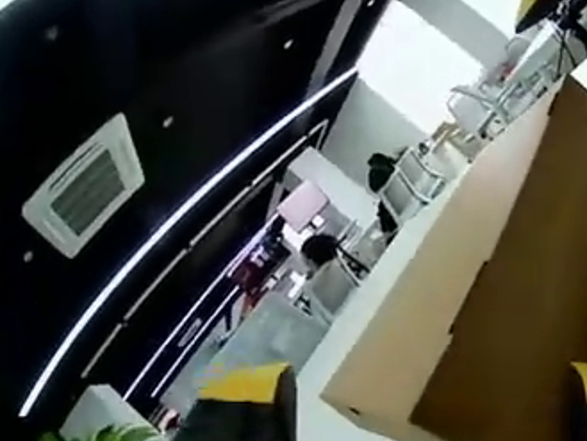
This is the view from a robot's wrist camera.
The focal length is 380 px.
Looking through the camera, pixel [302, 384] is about 0.93 meters away.
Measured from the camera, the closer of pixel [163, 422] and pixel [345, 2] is pixel [345, 2].
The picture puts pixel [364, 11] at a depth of 4.90 meters.
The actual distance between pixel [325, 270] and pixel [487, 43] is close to 3.84 meters.
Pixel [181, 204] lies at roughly 4.34 meters from the camera.
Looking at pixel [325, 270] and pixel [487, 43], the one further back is pixel [487, 43].
